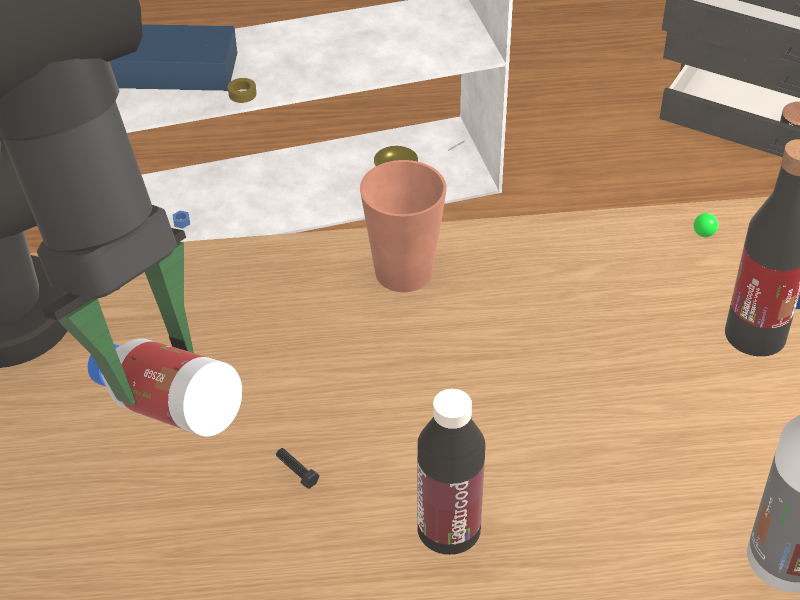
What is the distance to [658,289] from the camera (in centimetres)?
138.2

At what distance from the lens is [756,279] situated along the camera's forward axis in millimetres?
1253

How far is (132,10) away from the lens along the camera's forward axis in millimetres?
769

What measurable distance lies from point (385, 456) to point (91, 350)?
0.426 m

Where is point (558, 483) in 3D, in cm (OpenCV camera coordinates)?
(14.1, 16.4, 121.0)

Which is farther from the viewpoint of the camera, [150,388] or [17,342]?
[17,342]

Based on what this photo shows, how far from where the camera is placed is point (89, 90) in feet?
2.564

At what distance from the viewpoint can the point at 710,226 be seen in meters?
1.419

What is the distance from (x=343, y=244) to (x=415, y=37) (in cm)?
128.1

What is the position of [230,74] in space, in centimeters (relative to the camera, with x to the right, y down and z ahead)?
(-31.6, -42.0, 252.6)

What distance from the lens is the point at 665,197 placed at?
2.781 meters

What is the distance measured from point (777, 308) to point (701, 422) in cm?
12.9

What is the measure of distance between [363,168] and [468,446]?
182.1 centimetres

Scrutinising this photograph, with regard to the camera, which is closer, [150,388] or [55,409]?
[150,388]

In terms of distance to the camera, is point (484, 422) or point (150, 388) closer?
point (150, 388)

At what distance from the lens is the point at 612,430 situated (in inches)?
49.29

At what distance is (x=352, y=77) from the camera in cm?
253.9

